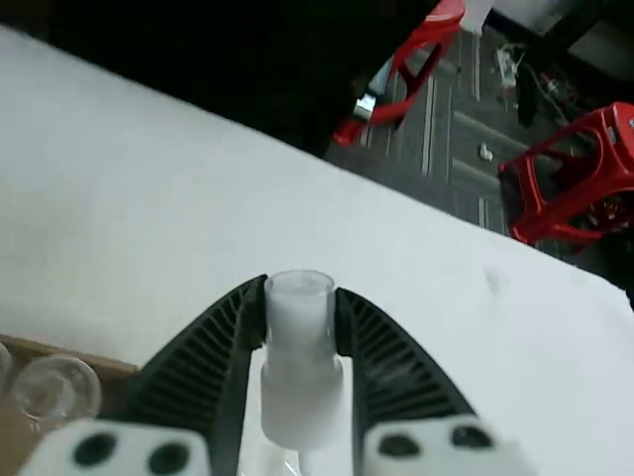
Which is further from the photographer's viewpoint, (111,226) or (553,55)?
(553,55)

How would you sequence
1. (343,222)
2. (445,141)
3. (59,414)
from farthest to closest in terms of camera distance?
(445,141) → (343,222) → (59,414)

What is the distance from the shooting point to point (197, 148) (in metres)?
0.41

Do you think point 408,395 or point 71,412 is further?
point 71,412

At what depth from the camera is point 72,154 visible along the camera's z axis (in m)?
0.37

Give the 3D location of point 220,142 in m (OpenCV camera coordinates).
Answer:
(-0.101, -0.091, 0.425)

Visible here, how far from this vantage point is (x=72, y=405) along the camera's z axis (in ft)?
0.95

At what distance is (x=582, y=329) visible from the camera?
0.49m

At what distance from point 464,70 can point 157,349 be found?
1.90 m

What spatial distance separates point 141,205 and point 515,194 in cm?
158.0

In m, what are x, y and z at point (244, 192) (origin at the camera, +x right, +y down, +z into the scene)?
(-0.076, -0.042, 0.414)

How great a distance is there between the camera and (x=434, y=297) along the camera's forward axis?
1.444 ft

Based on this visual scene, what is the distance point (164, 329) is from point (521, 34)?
7.444ft

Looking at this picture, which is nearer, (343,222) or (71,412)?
(71,412)

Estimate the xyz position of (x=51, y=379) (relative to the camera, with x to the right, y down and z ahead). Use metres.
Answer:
(-0.177, 0.090, 0.288)

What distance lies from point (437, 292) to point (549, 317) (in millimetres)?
138

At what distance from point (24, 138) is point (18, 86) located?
2.05 inches

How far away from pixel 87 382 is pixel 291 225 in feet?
0.67

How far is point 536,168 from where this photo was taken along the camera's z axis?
177.1 centimetres

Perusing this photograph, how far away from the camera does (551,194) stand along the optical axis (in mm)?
1738

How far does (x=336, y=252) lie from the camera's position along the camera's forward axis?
16.63 inches

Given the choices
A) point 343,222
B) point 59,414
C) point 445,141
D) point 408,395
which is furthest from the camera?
point 445,141

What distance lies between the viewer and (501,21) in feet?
6.75
